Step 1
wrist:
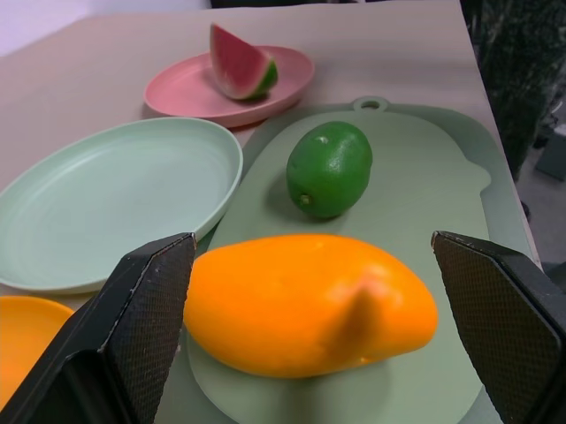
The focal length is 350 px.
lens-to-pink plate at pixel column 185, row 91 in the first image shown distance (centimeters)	38.3
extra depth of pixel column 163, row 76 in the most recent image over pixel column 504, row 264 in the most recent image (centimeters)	31.2
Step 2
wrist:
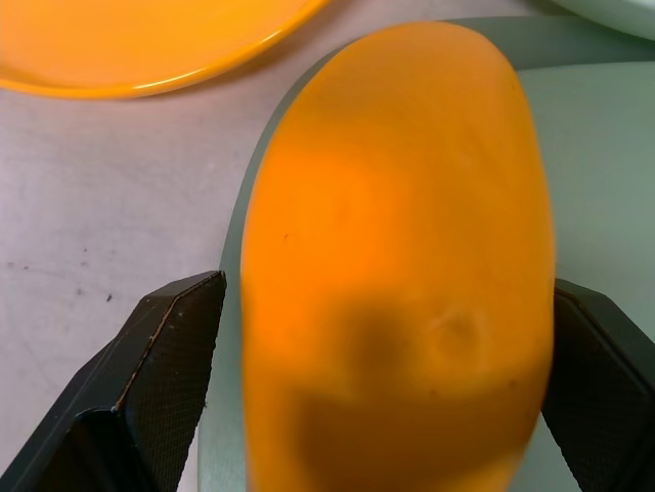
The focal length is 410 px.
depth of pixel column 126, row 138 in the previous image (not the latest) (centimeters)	30.9
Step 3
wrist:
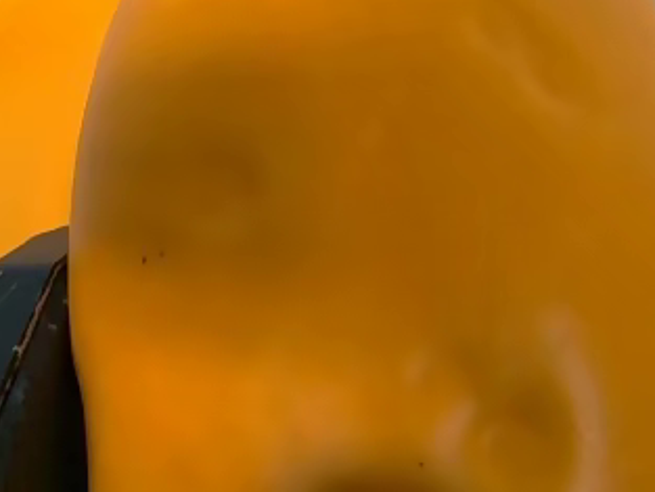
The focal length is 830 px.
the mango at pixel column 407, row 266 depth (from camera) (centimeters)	6.4
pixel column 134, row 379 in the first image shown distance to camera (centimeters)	6.4
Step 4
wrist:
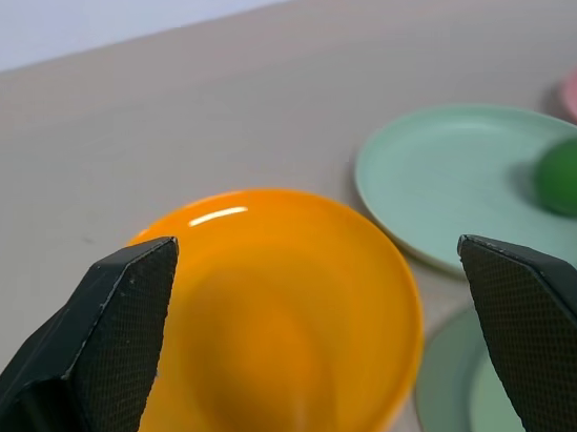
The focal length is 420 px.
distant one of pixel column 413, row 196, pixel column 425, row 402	pixel column 413, row 196
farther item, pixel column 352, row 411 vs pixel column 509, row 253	pixel column 352, row 411
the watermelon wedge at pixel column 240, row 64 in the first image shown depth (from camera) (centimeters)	34.3
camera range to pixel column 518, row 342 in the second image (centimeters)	6.6
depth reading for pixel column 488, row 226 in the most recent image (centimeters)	28.4
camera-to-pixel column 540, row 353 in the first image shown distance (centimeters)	6.0
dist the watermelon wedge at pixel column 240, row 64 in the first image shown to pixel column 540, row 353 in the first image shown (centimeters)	34.3
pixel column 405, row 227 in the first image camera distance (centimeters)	21.2
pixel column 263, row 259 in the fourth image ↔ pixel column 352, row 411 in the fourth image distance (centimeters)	11.4
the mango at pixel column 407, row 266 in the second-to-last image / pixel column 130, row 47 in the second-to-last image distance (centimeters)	3.2
